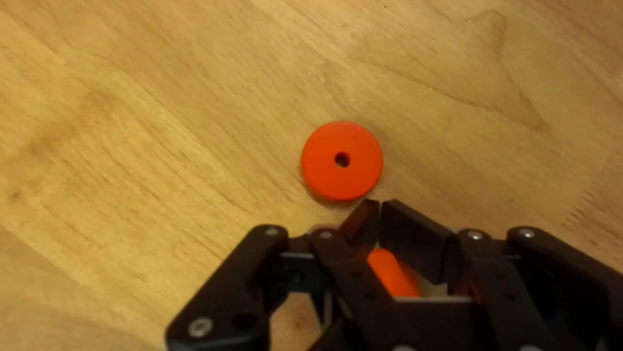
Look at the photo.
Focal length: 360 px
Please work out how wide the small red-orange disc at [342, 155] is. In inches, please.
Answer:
1.4 in.
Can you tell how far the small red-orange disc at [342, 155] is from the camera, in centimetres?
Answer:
16.1 cm.
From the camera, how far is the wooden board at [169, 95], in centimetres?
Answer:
16.8 cm.
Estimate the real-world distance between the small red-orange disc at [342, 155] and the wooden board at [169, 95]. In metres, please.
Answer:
0.086 m.
